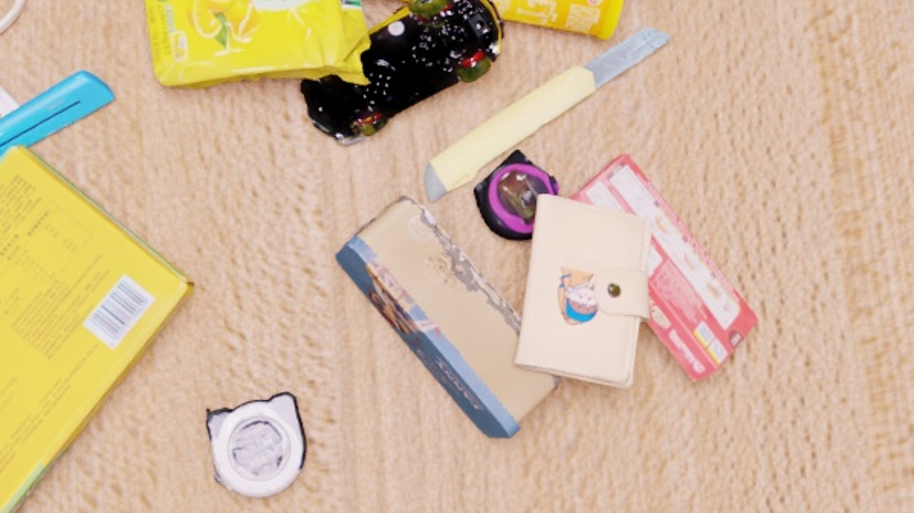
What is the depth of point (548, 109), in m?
1.012
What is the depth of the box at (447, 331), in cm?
95.5
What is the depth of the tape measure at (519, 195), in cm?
99.8
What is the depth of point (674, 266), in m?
0.969
